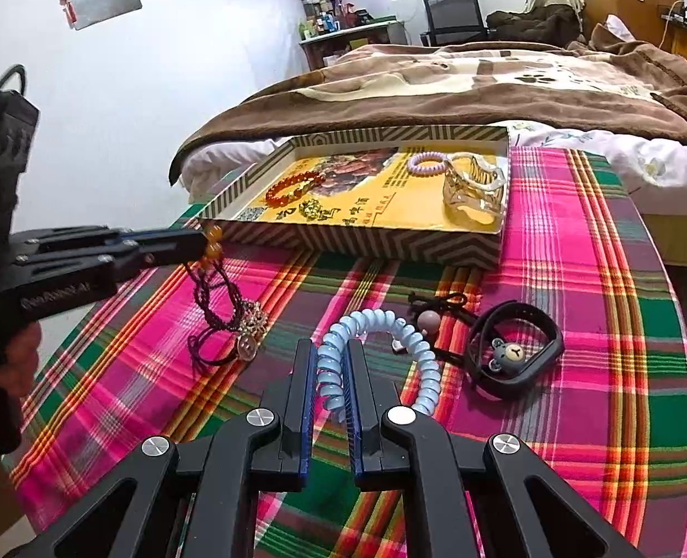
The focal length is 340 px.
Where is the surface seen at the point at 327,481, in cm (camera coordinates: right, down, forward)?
(-0.7, 10.7, 15.7)

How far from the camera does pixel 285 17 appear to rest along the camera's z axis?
194.8 cm

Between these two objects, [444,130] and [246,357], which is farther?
[444,130]

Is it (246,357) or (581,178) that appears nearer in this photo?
(246,357)

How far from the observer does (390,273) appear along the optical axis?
26.8 centimetres

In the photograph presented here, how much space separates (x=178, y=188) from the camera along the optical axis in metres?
1.49

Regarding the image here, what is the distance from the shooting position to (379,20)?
207.0cm

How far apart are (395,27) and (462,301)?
259.2 cm

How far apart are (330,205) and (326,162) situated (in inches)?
5.25

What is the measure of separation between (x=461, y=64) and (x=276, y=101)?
65.8 cm

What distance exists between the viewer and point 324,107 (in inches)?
33.10

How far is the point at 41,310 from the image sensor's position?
94mm

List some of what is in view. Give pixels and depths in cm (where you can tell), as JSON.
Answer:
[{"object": "beaded necklace", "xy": [229, 315]}, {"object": "blue coil hair tie", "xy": [384, 337]}, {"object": "tablecloth", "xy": [605, 337], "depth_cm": 16.9}]

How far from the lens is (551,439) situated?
0.458ft

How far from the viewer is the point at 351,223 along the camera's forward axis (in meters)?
0.33

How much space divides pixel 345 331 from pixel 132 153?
1.56m

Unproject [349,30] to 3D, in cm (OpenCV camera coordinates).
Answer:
(6.9, -179.4, 197.7)

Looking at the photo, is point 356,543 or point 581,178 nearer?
point 356,543
